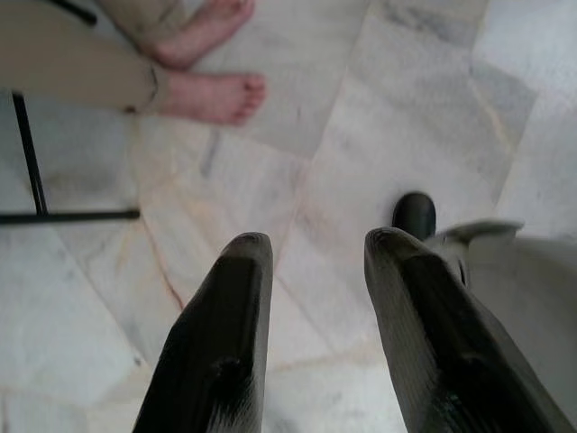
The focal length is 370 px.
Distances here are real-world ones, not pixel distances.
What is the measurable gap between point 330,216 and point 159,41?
42.2 cm

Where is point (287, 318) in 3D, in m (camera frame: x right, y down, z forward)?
(-0.008, 0.193, 0.682)

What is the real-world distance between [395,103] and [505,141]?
0.200m

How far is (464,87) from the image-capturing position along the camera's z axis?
0.642 metres

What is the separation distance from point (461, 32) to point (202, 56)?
18.97 inches

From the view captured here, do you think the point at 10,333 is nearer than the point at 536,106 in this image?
No

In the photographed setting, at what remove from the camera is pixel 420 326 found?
6.2cm

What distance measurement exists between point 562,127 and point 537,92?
7.3cm

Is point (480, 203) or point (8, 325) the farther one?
point (8, 325)

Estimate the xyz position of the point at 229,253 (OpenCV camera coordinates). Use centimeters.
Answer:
(-1.4, 0.8, 8.0)

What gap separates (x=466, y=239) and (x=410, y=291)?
0.902 feet

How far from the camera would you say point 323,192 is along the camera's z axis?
2.213 ft

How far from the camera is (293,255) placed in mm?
681

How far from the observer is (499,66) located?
63.5cm

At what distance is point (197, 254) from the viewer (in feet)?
2.352

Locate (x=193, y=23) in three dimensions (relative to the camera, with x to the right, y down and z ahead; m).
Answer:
(-0.184, -0.360, 0.678)

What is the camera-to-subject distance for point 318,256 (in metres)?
0.674

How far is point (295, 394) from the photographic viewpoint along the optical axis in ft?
2.222

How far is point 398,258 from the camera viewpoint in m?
0.077

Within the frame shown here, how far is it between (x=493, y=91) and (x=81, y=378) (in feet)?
3.296
